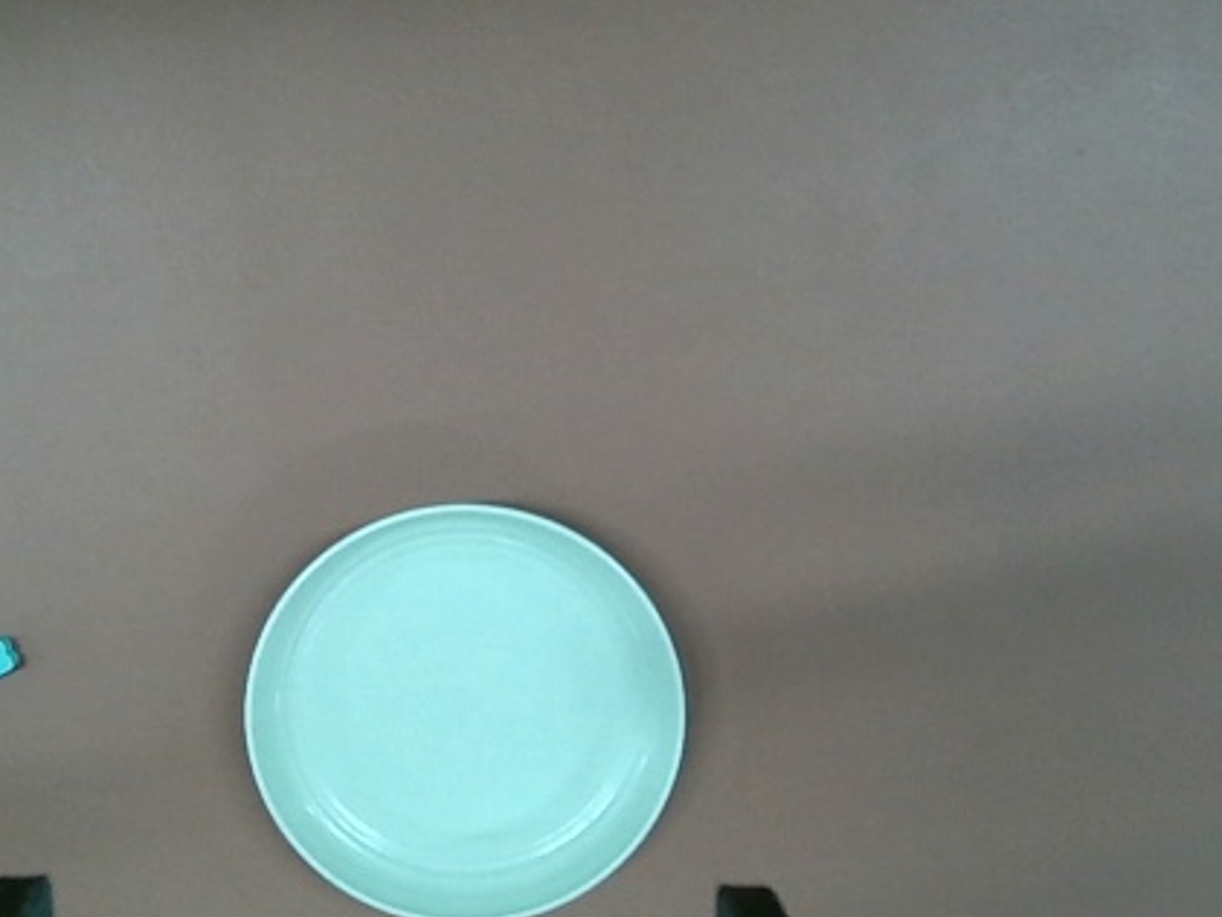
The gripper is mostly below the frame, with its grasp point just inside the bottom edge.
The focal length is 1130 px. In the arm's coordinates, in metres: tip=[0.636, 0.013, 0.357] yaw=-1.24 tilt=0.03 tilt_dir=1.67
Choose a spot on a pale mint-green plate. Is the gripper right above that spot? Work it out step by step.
Pale mint-green plate: at (465, 677)
Where the gripper would land: (457, 547)
Error right in the image ≈ 0.002 m
Error up in the image ≈ -0.062 m
Image right, in the arm's axes = (cos(yaw), sin(yaw)) = (cos(-1.24), sin(-1.24)) = (0.325, -0.946)
Image up, in the arm's axes = (-sin(yaw), cos(yaw)) = (0.946, 0.325)
Move = error right · image right + error up · image up = 0.002 · (0.325, -0.946) + (-0.062) · (0.946, 0.325) = (-0.058, -0.022) m
Goal = tip + move = (0.636, 0.013) + (-0.058, -0.022) = (0.578, -0.009) m
Distance to move = √((-0.058)² + (-0.022)²) = 0.062 m
Lined up (within 0.02 m)? 0.062 ≥ 0.02, so no
